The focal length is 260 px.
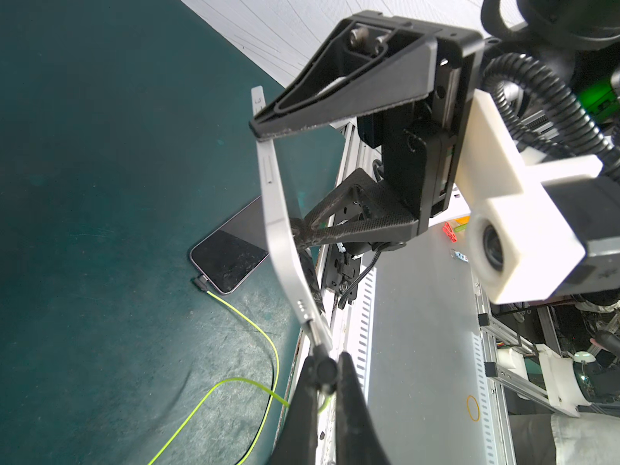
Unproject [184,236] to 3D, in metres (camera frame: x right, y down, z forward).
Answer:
(-0.156, 0.004, 0.335)

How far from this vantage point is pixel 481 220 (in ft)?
0.341

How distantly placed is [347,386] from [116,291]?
0.291 m

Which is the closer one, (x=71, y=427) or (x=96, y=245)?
(x=71, y=427)

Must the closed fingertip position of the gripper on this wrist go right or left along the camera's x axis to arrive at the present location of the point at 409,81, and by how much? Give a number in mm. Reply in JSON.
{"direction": "right", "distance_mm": 37}

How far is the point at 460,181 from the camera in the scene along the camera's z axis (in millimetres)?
152

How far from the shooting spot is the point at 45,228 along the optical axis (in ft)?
0.876

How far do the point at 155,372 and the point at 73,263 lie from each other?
0.129m

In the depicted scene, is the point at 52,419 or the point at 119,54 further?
the point at 119,54

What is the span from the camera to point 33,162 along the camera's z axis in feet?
0.912

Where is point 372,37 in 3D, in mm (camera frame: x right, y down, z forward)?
(32, -91, 126)

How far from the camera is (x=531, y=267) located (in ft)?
0.282

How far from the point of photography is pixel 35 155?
280mm

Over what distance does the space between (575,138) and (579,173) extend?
0.021 m

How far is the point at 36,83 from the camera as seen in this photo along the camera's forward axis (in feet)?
0.989

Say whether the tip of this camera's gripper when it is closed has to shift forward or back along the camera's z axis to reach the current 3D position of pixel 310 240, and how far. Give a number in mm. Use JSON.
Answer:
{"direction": "forward", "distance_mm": 80}

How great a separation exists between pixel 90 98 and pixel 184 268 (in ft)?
0.744

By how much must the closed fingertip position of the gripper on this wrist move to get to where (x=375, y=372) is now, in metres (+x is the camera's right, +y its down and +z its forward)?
(0.103, 0.166, 0.330)

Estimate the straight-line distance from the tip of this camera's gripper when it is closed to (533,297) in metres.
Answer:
0.085

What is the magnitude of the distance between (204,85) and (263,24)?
0.190m

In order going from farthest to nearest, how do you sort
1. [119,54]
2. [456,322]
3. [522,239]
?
[456,322] > [119,54] > [522,239]

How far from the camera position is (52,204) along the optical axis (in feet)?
0.905

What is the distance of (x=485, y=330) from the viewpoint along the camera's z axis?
661 mm

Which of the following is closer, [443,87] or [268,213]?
[268,213]

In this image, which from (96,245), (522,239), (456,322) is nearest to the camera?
(522,239)

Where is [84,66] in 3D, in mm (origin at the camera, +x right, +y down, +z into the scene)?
(-283, -196, 336)

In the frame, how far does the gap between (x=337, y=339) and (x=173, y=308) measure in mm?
235
